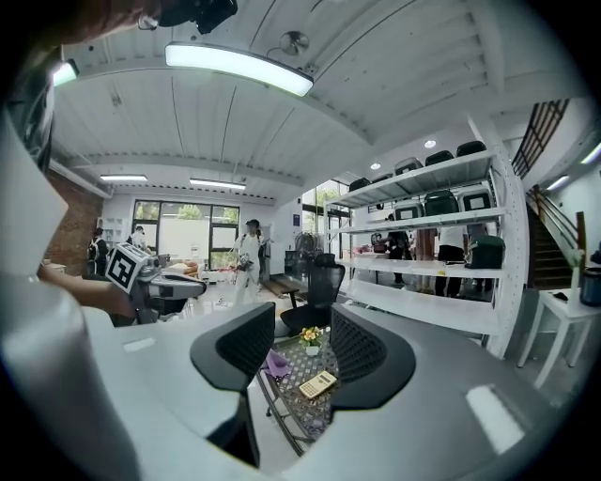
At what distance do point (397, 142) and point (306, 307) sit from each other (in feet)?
8.174

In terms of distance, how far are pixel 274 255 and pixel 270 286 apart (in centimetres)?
107.8

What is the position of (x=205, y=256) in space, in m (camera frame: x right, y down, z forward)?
(-2.969, 0.652, 3.879)

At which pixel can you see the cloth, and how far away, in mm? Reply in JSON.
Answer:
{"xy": [276, 364], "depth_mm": 526}

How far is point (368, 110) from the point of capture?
4.251 feet

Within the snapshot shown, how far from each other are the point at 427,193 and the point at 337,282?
4.784 feet

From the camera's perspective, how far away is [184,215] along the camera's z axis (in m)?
3.632

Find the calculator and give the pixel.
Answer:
[317,383]

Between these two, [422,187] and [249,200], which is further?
[249,200]

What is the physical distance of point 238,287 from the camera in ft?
6.383

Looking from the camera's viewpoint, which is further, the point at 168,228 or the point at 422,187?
the point at 168,228

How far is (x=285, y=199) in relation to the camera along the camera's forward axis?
429.8cm

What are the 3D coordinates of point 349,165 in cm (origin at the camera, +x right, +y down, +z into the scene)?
(84.5, -122.2, 225.8)

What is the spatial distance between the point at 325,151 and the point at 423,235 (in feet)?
7.201

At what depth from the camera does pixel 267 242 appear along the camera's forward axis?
14.512 ft

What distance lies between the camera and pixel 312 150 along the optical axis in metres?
2.224

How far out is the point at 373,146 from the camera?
1781mm

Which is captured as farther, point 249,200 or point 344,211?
point 344,211

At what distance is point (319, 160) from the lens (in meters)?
2.497
